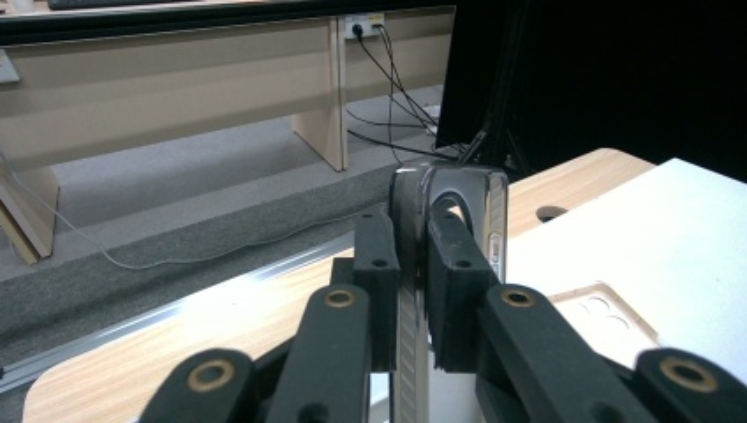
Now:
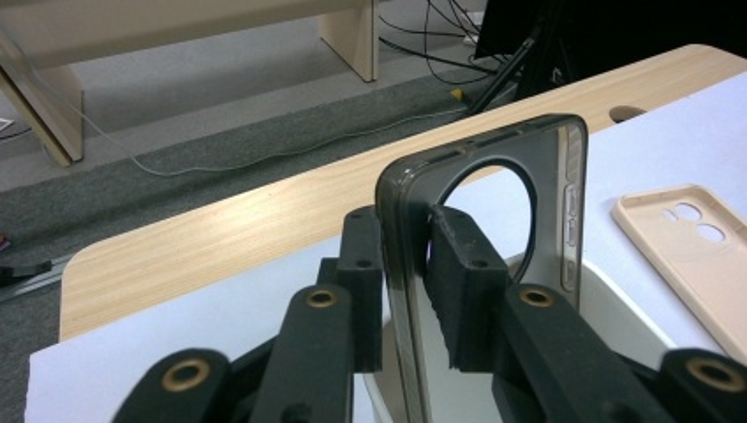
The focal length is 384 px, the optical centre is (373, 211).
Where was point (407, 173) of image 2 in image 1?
moved
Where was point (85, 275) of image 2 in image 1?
[48, 397]
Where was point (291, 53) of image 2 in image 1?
[266, 146]
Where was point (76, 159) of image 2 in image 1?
[44, 256]
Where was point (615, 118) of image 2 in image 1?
[542, 217]
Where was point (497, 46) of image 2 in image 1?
[454, 137]
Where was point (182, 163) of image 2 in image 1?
[155, 255]
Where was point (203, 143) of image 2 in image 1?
[177, 235]
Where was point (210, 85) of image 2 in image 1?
[187, 178]
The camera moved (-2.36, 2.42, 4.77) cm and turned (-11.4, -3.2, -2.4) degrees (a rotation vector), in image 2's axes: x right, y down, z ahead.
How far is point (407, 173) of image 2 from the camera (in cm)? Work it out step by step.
Match in image 1: it moved, so can't triangulate
Depth ≈ 9.2 cm
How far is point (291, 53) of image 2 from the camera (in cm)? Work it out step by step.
Match in image 1: (266, 146)
Lens distortion: small
With the camera's turn undone = (266, 146) rotated by (11.4, 3.2, 2.4) degrees = (288, 61)
Disparity in y = 61 - 53 = 8 px, too small to triangulate
Depth ≈ 190.5 cm
